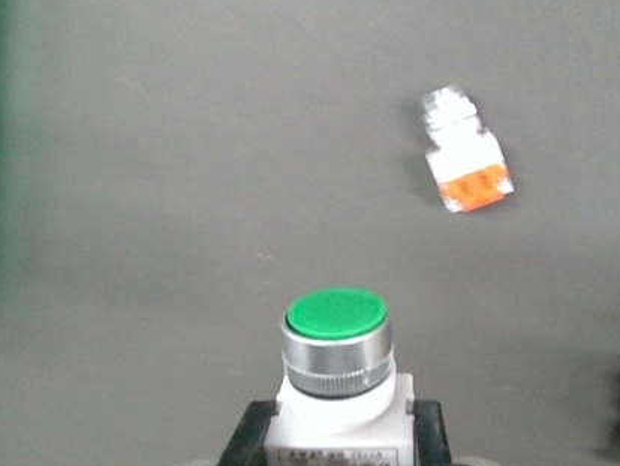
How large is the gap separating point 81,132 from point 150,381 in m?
0.173

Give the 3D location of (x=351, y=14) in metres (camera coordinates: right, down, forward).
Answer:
(0.024, -0.122, 0.325)

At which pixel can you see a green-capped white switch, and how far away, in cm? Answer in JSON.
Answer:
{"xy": [336, 391], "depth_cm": 13.9}

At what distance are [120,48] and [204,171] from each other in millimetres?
86

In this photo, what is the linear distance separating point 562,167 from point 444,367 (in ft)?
0.483

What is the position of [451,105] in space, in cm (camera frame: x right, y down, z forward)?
(7.6, -6.8, 30.5)

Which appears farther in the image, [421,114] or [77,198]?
[77,198]

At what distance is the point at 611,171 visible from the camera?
316 mm

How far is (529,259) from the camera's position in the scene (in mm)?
340

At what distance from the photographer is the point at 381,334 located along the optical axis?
0.470ft

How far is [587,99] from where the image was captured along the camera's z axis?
30.9 cm

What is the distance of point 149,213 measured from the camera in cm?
38.4

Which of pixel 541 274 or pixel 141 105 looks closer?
pixel 541 274

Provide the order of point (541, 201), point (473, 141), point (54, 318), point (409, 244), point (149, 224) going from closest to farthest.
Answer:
point (473, 141), point (541, 201), point (409, 244), point (149, 224), point (54, 318)

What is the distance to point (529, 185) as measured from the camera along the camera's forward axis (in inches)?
12.94

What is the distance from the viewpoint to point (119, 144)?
1.231 feet

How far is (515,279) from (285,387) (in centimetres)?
22.9

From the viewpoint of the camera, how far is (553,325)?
0.347m
